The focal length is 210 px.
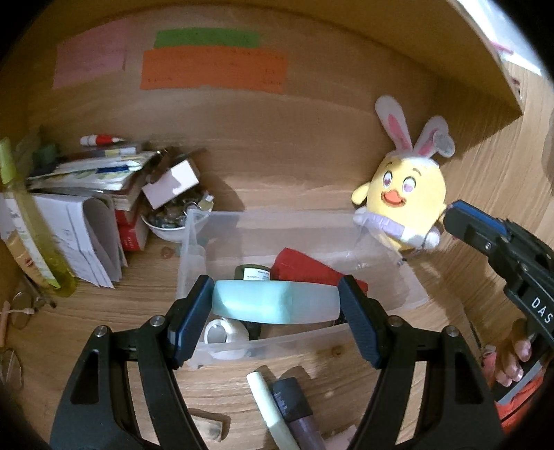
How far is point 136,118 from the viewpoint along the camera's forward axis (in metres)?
0.230

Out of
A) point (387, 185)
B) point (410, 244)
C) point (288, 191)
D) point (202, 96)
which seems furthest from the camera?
point (288, 191)

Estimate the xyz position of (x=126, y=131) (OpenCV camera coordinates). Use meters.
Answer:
(-0.223, -0.136, 0.235)

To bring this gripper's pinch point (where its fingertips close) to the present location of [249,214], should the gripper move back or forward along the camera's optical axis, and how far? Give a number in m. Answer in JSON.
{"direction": "forward", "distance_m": 0.122}

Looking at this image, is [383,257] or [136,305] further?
[383,257]

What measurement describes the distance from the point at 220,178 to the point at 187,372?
0.280 meters

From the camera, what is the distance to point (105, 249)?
0.185 meters

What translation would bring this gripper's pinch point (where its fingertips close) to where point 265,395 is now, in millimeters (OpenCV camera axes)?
(-10, 117, 12)

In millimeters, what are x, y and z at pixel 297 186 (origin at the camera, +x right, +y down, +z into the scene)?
(38, -68, 380)

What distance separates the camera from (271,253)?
0.305 m

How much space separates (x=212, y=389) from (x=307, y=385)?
9.5 cm

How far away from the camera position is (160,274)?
0.801 ft

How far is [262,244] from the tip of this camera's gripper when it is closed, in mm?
158

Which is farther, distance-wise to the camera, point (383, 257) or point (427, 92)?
point (427, 92)

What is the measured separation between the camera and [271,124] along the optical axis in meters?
0.298

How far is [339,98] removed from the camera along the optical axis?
0.290 metres

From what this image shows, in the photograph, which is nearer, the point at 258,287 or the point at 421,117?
the point at 258,287

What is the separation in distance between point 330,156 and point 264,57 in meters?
0.204

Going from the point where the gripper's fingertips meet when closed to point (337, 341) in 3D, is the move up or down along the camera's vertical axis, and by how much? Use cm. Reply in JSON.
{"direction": "down", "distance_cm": 9.0}

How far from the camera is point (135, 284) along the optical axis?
0.222 m

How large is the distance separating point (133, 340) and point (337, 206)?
0.425 m

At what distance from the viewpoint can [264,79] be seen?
0.819 ft

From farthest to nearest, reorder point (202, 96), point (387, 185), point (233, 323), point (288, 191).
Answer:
1. point (288, 191)
2. point (387, 185)
3. point (202, 96)
4. point (233, 323)

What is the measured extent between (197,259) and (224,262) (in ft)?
0.150

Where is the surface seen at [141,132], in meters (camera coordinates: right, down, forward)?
(-0.199, -0.135, 0.245)

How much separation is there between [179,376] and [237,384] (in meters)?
0.058

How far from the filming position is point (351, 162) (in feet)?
1.230
